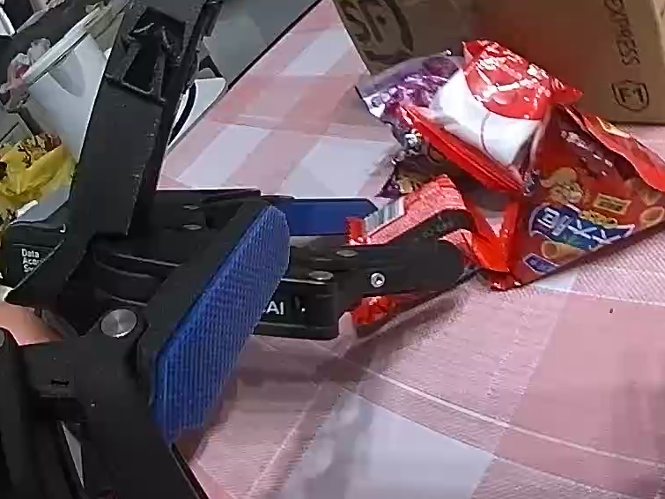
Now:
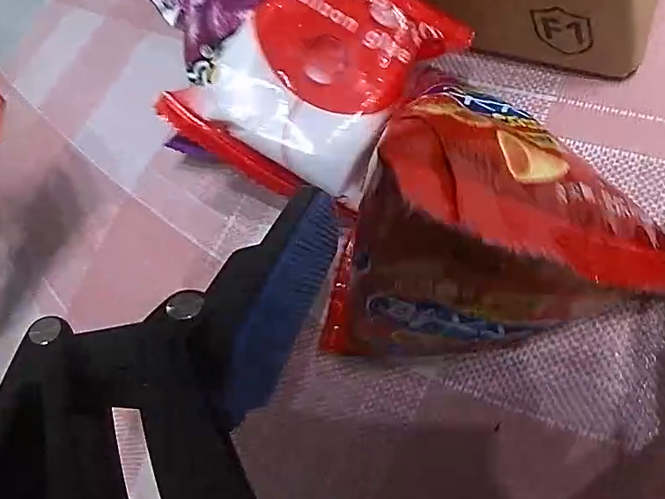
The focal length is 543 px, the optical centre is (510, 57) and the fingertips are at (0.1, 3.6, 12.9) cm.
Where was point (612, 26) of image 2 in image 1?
[659, 90]
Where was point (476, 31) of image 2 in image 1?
[583, 93]
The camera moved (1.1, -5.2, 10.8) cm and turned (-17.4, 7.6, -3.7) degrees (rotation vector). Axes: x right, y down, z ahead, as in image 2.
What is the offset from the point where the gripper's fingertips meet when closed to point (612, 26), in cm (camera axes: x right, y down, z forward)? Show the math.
Same point in image 1: (659, 90)
Lens distortion: small
Without the rotation = (659, 90) rotated by (17.4, -7.6, 3.7) degrees = (589, -69)
Parallax in y = -69 − 26 = -95 px
Pixels from centre = -69 − 57 = -126 px
Depth = (focal length × move down − pixels from centre × move ahead) / parallax = (543 × (-5.2) − (-126) × 10.8) / (-95) = (-2823.6 − (-1360.8)) / (-95) = -1462.8 / (-95) = 15.4 cm
Right of the camera = (x − centre x) × depth / focal length = (612 − 510) × 15.4 / 543 = 2.9 cm
Down from the camera = (y − centre y) × depth / focal length = (26 − 57) × 15.4 / 543 = -0.9 cm
From the fingertips = (right, down, depth) − fingertips = (2.9, -0.9, 15.4) − (0.1, 3.6, 12.9) = (2.8, -4.5, 2.5) cm
Between the fingers? no
